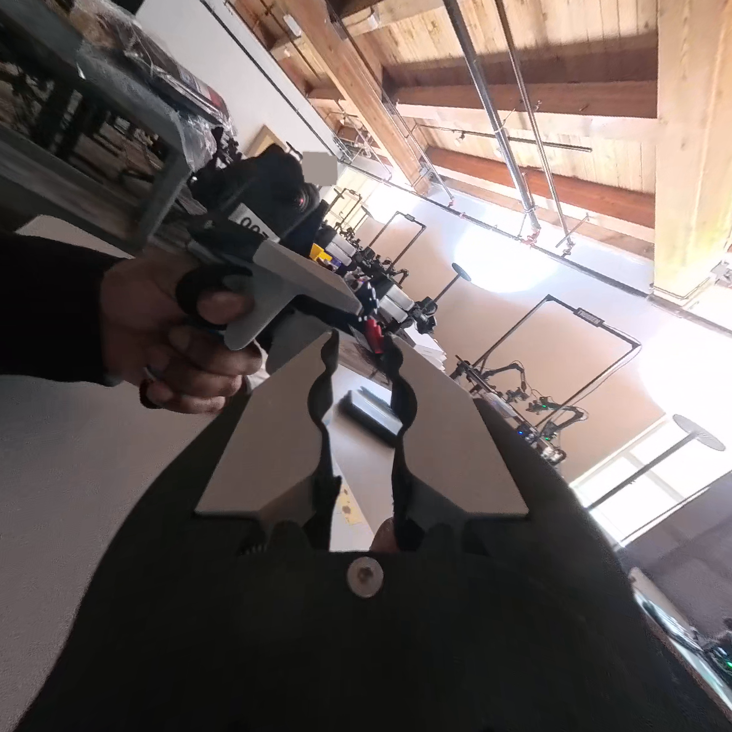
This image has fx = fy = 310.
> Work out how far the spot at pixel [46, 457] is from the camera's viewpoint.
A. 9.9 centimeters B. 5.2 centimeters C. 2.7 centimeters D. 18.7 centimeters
D
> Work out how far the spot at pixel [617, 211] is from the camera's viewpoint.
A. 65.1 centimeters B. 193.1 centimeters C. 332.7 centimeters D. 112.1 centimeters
C
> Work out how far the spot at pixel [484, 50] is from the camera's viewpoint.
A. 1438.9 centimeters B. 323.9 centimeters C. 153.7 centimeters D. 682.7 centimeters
B
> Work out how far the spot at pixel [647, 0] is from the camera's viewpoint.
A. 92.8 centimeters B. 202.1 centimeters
B
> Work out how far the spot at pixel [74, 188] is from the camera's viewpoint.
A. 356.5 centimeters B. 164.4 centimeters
B
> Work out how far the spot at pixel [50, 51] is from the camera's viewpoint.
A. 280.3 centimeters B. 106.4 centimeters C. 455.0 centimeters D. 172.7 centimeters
B
